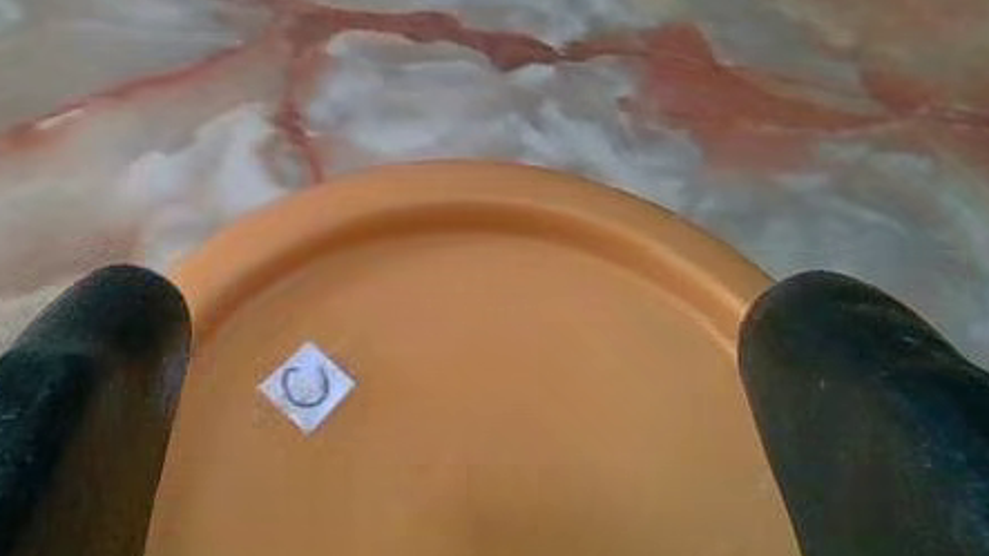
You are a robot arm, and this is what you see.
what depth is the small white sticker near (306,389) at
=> about 14.6 cm
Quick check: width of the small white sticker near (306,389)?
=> about 1.2 cm
